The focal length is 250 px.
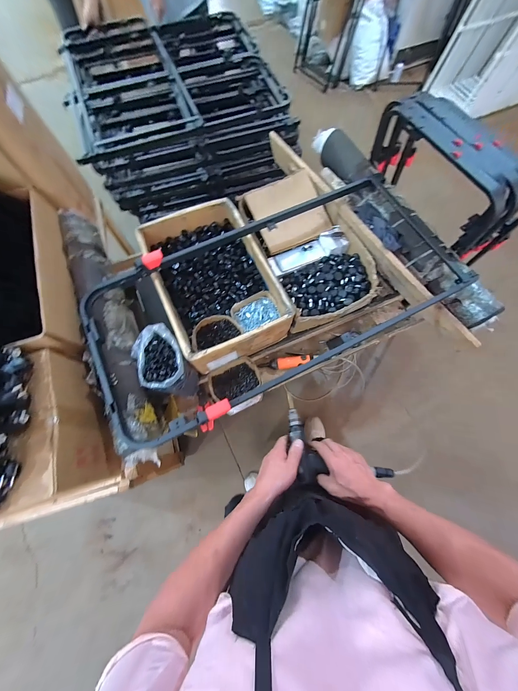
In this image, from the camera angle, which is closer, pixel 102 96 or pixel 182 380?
pixel 182 380

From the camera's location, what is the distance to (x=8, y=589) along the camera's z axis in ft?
3.917

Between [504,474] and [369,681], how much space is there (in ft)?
5.746

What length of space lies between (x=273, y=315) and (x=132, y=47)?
192.3cm

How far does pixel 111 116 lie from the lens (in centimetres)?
132.0

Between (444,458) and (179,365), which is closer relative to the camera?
(179,365)

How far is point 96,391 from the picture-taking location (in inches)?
25.81

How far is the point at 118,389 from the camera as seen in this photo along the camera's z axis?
0.635 m

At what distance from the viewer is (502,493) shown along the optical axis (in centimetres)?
138.2

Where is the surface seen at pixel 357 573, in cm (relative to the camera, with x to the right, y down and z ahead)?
(11.9, 27.6, 29.7)

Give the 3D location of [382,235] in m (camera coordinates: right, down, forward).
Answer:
(0.409, -0.363, 0.811)

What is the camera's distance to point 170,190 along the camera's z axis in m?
1.363

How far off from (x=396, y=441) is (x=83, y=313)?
1817 mm

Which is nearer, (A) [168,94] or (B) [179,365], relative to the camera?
(B) [179,365]

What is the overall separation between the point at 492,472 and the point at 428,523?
1465mm

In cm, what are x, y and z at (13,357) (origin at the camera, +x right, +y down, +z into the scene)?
(-56.7, 2.9, 56.6)

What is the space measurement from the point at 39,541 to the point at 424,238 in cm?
211.3

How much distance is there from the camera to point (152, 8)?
4.584 feet

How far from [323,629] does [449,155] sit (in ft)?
3.370

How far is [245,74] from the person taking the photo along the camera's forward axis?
1433 mm

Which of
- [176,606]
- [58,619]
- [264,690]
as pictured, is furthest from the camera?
[58,619]

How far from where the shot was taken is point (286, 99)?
48.40 inches

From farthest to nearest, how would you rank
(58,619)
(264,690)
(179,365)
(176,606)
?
1. (58,619)
2. (179,365)
3. (176,606)
4. (264,690)
